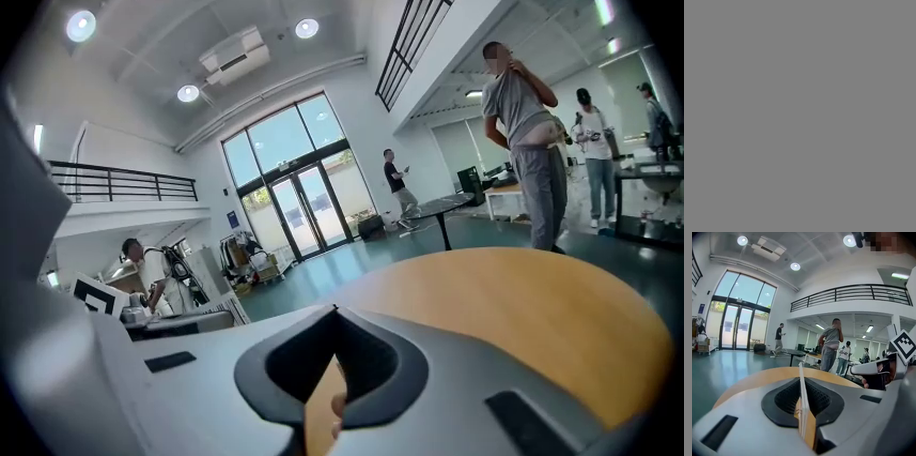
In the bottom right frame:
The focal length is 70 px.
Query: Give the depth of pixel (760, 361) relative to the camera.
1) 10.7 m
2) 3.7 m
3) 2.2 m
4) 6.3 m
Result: 3) 2.2 m
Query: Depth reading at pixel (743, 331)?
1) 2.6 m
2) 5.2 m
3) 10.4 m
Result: 1) 2.6 m
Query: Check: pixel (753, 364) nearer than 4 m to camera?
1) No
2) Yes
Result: 2) Yes
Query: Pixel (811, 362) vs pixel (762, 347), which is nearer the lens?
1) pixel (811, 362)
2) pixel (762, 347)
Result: 2) pixel (762, 347)
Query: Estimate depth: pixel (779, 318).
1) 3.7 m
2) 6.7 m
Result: 1) 3.7 m
